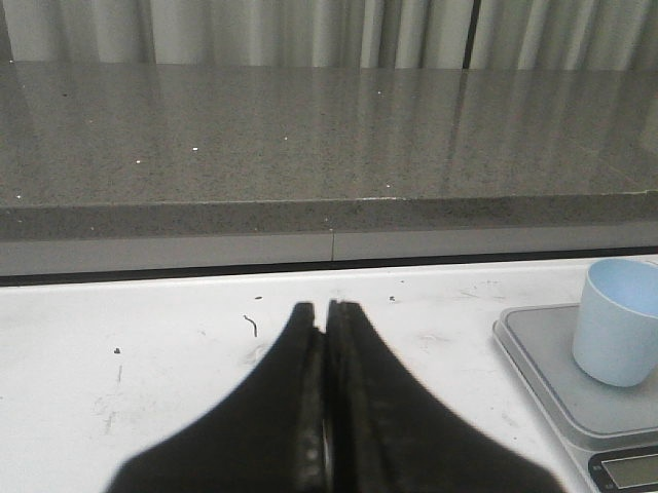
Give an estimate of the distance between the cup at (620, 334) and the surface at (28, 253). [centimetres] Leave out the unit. 56.2
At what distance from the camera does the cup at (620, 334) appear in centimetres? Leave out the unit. 37.4
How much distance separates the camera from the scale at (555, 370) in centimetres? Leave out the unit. 42.0
